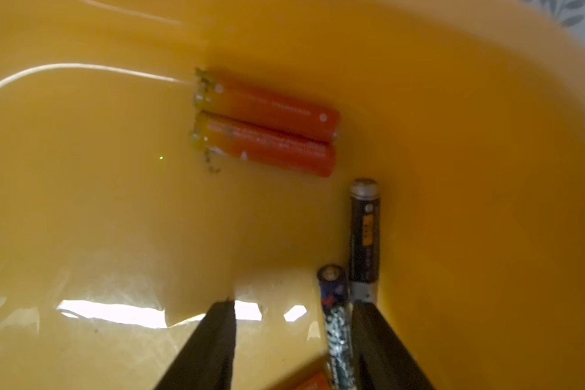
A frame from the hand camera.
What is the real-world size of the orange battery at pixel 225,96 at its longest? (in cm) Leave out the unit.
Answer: 4.2
